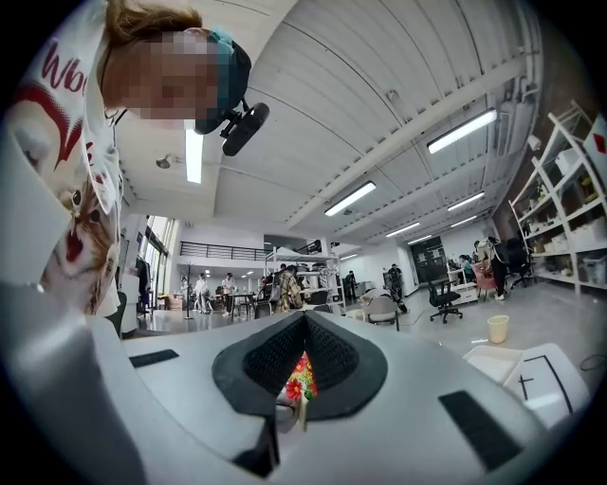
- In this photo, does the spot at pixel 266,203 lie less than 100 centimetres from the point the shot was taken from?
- No
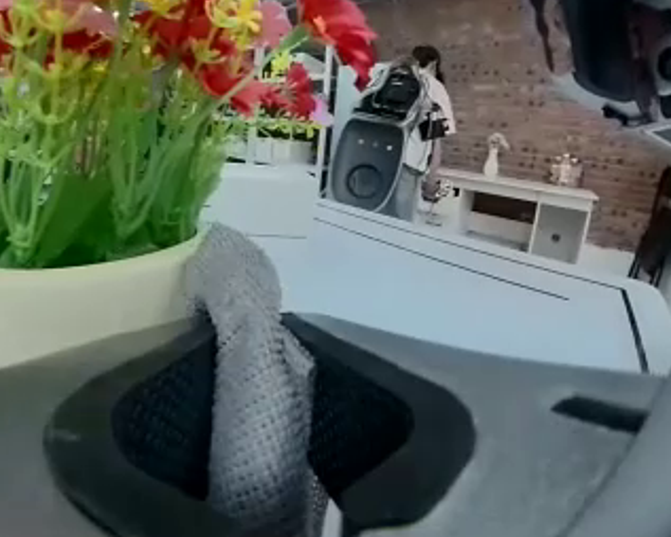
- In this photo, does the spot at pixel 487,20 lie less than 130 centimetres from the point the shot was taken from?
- No
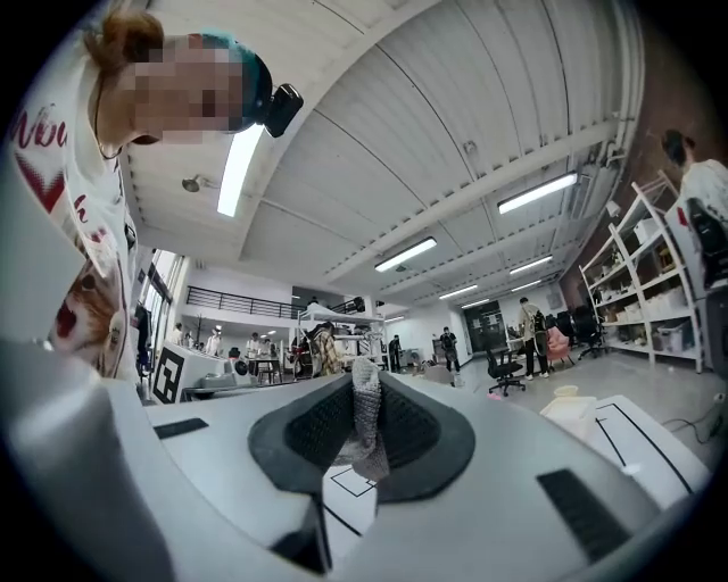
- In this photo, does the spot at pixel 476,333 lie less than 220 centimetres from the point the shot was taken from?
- No
